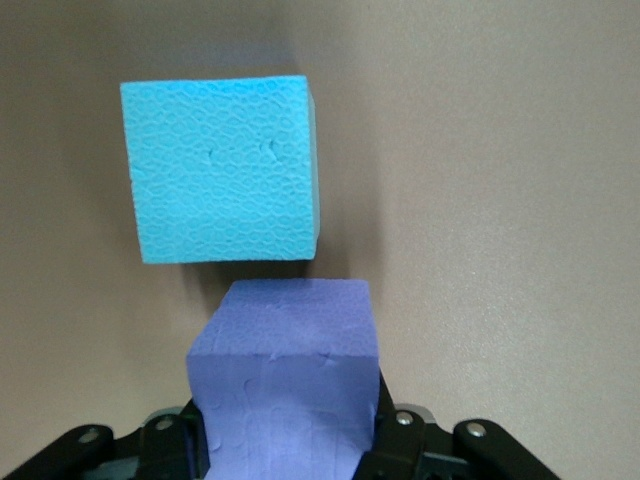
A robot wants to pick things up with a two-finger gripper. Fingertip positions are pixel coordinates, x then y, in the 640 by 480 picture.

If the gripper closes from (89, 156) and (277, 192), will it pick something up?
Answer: No

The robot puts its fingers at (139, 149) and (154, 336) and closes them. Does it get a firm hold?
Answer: No

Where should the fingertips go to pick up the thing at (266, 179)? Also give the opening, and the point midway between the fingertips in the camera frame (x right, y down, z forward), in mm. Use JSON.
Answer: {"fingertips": [[213, 75], [251, 263]], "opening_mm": 75, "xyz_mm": [-36, -27, 154]}

